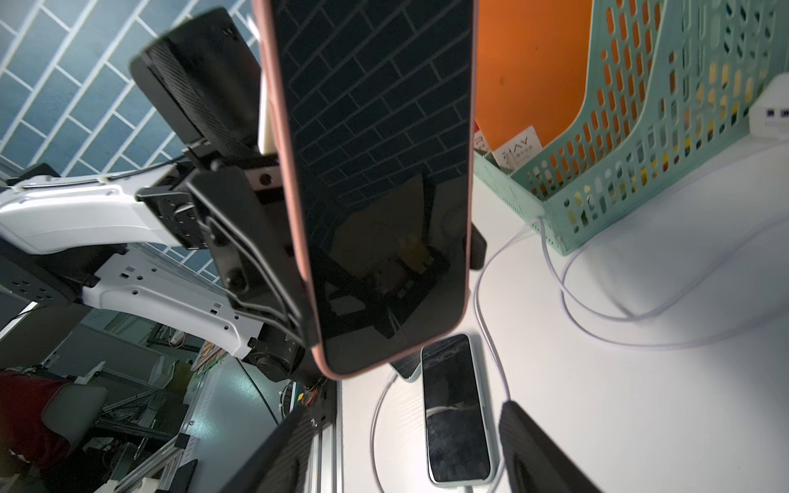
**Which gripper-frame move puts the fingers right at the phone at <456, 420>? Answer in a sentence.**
I'd say 64 millimeters to the right, 206 millimeters down and 139 millimeters forward.

